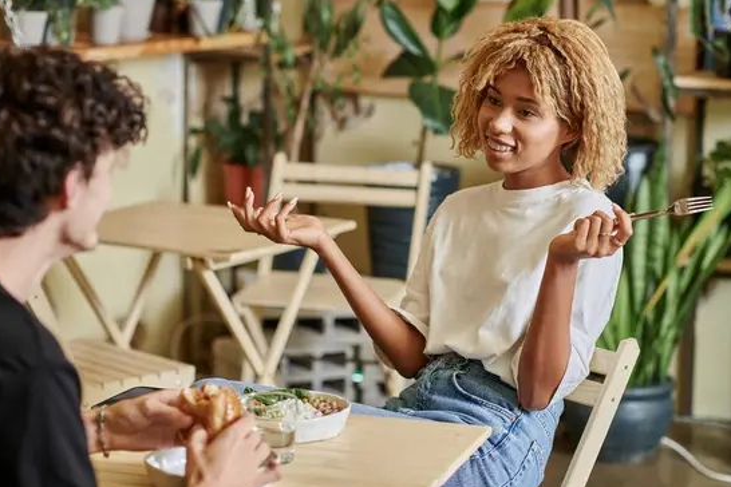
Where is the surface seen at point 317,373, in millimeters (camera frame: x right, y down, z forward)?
(-151, 414, 4218)

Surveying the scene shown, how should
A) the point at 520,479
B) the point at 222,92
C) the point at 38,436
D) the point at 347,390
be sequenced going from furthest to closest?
1. the point at 222,92
2. the point at 347,390
3. the point at 520,479
4. the point at 38,436

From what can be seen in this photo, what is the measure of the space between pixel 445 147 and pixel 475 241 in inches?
96.2

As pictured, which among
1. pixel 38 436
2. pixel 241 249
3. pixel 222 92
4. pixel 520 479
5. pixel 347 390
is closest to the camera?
pixel 38 436

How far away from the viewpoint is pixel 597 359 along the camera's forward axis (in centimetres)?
233

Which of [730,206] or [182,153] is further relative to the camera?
[182,153]

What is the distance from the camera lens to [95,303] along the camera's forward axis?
381 centimetres

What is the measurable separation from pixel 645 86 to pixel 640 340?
88 cm

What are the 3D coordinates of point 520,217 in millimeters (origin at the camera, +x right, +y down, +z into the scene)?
(277, -47, 2380)

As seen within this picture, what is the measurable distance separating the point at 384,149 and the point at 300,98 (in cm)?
37

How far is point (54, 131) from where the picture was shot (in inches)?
56.3

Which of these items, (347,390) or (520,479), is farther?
(347,390)

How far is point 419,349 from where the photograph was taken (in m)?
2.44

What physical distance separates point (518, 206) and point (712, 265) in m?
1.86

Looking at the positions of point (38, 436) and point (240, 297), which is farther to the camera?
point (240, 297)

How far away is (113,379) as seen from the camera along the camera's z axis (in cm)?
327

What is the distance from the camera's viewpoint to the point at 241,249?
11.4 ft

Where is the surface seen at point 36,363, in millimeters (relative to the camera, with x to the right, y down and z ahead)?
(-341, 124, 1380)

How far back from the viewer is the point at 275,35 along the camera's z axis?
4481 mm

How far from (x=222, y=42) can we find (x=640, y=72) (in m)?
1.41

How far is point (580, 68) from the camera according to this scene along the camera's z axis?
2.26 metres

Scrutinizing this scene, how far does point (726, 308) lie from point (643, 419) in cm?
60

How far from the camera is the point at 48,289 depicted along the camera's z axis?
424 centimetres
